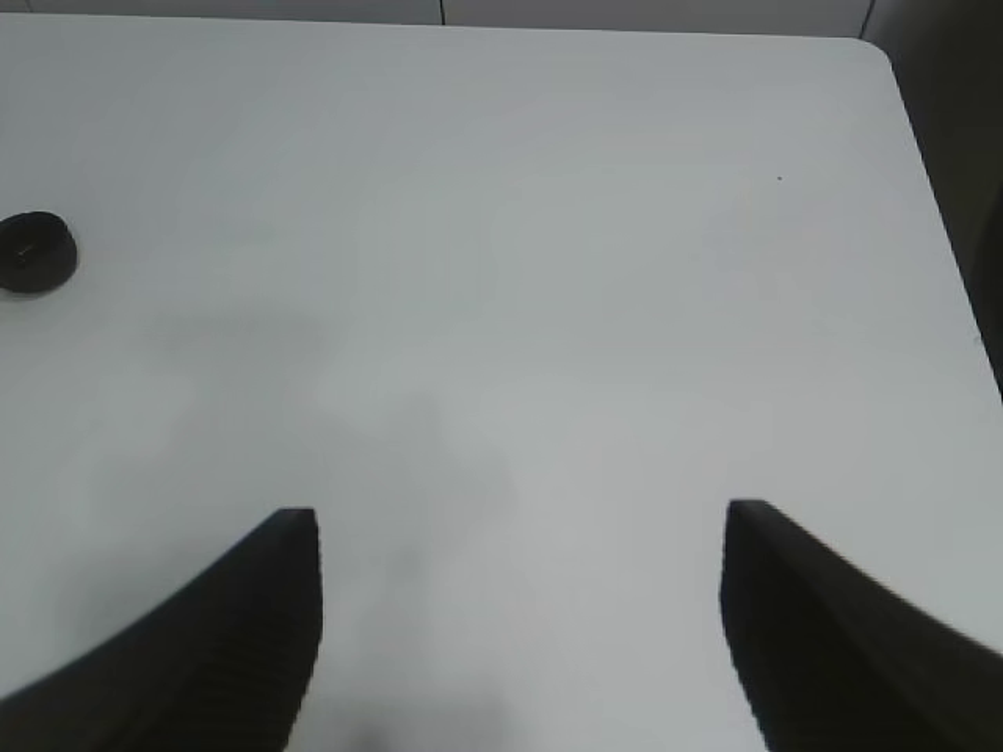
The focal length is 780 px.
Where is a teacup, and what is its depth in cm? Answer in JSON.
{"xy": [35, 249], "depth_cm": 42.8}
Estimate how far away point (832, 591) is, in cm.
8.9
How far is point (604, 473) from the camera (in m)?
0.381
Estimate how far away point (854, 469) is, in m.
0.386
